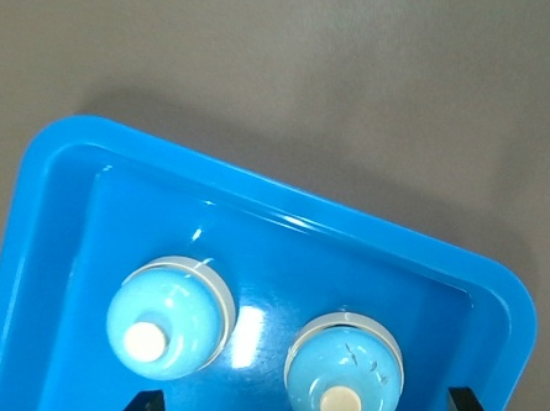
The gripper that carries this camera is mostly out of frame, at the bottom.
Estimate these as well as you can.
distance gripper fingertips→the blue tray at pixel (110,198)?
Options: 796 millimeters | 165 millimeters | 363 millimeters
165 millimeters
